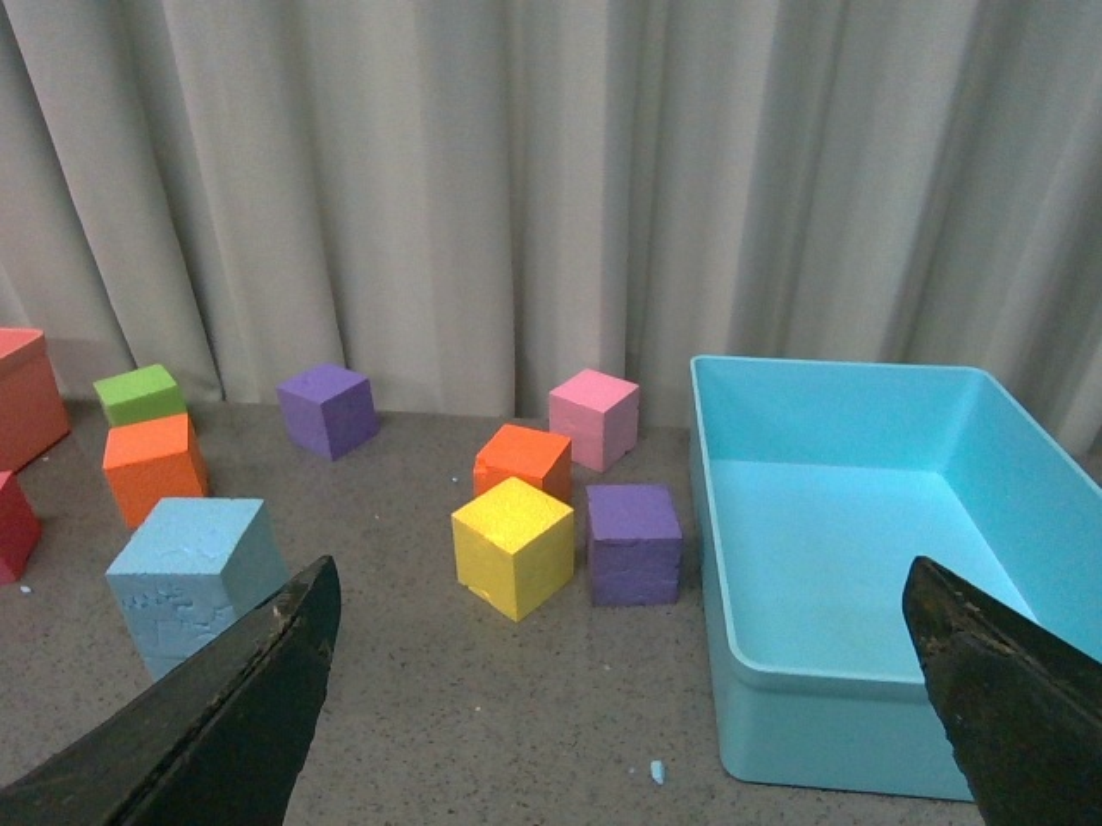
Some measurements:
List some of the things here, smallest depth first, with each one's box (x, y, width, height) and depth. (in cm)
1. light blue cube: [107, 497, 182, 183], 34.5 cm
2. yellow cube: [451, 477, 124, 144], 43.2 cm
3. purple cube: [587, 484, 97, 122], 43.6 cm
4. pink cube: [0, 472, 41, 113], 50.6 cm
5. orange cube: [474, 423, 98, 81], 51.0 cm
6. orange cube: [103, 413, 105, 115], 52.0 cm
7. pink cube: [549, 370, 90, 102], 58.4 cm
8. light blue plastic bin: [690, 356, 412, 444], 58.6 cm
9. purple cube: [277, 365, 102, 94], 60.1 cm
10. green cube: [93, 365, 93, 62], 61.1 cm
11. orange cube: [0, 329, 69, 141], 62.4 cm

